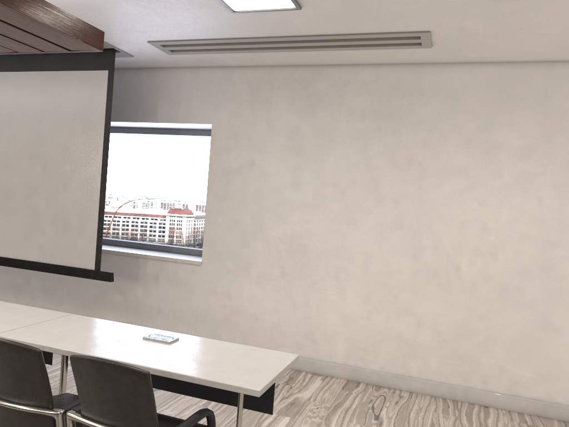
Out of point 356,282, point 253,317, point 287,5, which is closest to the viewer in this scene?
point 287,5

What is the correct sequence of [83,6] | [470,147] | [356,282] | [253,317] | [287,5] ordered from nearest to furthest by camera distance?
1. [287,5]
2. [83,6]
3. [470,147]
4. [356,282]
5. [253,317]

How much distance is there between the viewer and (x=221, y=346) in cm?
270

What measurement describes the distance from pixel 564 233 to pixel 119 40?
164 inches

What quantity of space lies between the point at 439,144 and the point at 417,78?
2.09ft

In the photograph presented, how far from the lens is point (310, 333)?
186 inches

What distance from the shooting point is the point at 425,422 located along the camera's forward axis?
149 inches

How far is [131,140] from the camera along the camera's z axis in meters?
5.88

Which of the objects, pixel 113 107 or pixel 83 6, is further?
pixel 113 107

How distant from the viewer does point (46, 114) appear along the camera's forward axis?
4957mm

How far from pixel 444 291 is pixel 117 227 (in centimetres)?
381

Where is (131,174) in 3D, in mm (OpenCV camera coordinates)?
(-1820, -470, 5879)

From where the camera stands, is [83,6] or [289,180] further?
[289,180]

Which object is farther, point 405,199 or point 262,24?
point 405,199

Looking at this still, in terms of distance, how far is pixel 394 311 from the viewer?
447cm

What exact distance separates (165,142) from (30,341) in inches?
139

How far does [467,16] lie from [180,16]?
2055mm

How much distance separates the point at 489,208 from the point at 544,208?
42 centimetres

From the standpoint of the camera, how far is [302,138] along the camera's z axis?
15.6 ft

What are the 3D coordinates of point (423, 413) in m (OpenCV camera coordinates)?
(1.11, 1.60, 3.93)

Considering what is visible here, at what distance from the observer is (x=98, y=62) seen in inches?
187

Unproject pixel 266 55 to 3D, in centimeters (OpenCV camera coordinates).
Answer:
(-16, -145, 452)

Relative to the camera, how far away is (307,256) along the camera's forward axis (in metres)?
4.74
